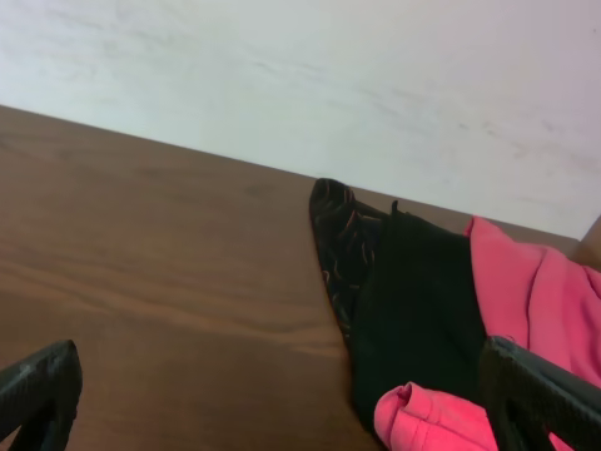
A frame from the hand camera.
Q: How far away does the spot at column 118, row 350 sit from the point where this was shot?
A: 0.275 metres
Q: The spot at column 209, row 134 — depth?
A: 0.587 metres
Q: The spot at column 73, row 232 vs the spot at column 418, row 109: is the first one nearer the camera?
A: yes
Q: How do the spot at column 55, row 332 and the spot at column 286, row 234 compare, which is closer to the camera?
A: the spot at column 55, row 332
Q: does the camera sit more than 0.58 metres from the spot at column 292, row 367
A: no
